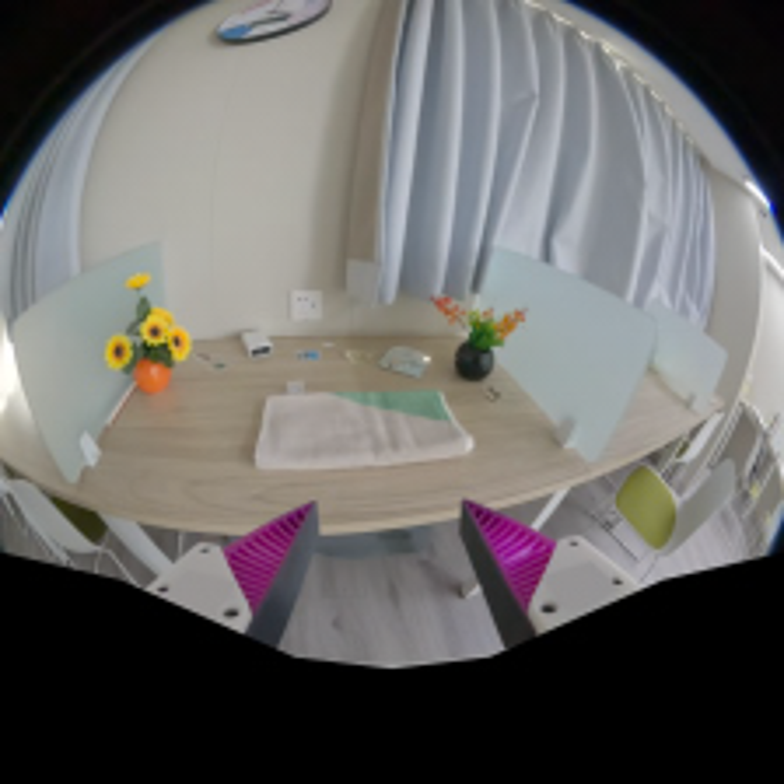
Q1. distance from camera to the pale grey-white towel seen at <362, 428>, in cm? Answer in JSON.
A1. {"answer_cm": 53.1}

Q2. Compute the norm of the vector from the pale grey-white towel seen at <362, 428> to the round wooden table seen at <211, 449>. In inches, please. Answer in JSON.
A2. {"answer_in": 10.7}

